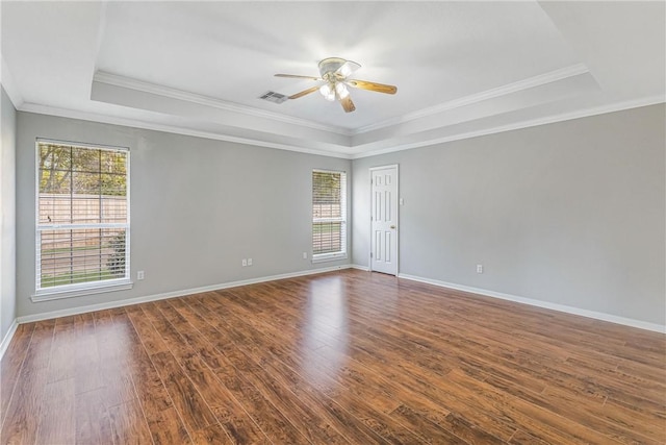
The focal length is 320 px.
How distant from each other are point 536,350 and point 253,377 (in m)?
2.57

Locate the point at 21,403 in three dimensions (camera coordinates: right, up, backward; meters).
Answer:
(-2.10, -1.22, -2.14)

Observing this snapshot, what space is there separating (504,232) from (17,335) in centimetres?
605

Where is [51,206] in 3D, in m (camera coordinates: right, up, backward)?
(-3.40, 0.19, -3.85)

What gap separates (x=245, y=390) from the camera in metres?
2.31

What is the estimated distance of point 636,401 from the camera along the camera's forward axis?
2.18 meters

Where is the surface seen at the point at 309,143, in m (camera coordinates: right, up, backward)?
(-0.41, 1.40, -5.61)

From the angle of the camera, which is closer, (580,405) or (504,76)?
(580,405)

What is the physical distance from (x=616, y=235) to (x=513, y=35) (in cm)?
269

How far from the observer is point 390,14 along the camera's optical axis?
2389mm

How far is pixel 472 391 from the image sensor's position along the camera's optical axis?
230cm

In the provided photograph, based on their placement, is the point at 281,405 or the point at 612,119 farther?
the point at 612,119

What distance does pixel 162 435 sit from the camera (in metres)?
1.85

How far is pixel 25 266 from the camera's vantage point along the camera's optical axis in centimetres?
366

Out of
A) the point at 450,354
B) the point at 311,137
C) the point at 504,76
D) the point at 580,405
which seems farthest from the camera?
the point at 311,137

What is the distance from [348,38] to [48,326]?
438 centimetres

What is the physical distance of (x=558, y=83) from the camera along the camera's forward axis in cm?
346

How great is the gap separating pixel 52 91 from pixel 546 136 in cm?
578

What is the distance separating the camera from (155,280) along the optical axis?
459 centimetres

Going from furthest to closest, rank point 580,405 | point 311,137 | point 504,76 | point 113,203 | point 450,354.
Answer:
point 311,137, point 113,203, point 504,76, point 450,354, point 580,405

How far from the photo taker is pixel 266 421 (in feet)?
6.48

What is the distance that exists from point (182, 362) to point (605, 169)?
5.00m

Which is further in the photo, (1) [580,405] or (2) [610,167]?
(2) [610,167]
